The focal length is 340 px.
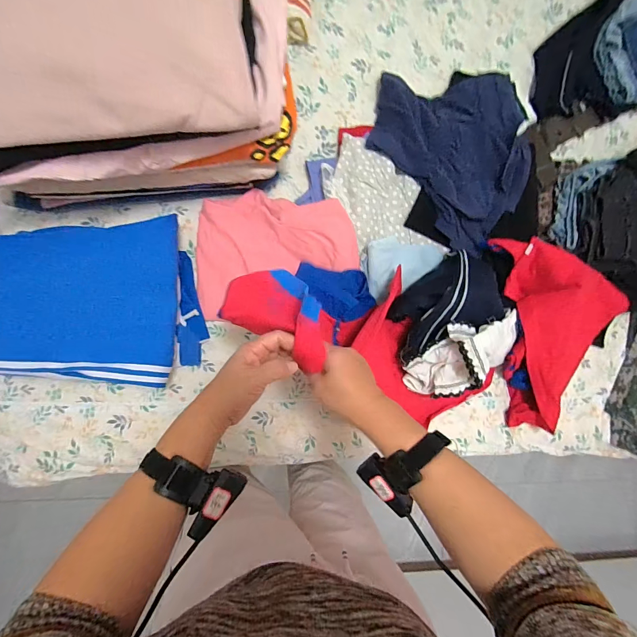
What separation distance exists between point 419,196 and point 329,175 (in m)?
0.209

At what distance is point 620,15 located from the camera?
785 millimetres

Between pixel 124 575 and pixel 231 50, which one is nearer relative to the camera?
pixel 124 575

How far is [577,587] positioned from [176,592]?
16.73 inches

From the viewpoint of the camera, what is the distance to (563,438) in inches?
31.09

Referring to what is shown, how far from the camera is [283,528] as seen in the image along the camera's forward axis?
0.548 meters

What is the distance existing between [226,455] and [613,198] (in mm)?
972

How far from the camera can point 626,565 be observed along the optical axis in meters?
1.430

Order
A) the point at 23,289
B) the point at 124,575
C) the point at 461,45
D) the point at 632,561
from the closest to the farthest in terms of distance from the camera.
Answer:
the point at 124,575, the point at 23,289, the point at 461,45, the point at 632,561

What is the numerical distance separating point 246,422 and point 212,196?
48.1 centimetres

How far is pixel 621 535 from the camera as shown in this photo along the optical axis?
1233 millimetres

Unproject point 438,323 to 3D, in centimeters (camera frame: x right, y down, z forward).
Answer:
(22.0, 0.9, 61.8)

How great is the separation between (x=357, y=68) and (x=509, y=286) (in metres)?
0.587

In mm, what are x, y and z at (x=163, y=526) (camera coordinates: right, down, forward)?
(-158, 212, 345)

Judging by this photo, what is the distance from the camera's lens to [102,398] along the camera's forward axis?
2.285 ft

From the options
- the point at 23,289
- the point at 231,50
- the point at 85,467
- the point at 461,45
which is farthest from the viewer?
the point at 461,45

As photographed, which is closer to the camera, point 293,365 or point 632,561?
point 293,365

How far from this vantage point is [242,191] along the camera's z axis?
707 millimetres

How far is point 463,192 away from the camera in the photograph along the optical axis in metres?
0.722

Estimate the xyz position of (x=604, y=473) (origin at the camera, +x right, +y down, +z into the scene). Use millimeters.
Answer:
(1036, 561, 1227)

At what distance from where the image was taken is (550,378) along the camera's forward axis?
2.336 feet

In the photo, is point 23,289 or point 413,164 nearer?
point 23,289

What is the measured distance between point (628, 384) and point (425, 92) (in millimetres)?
825
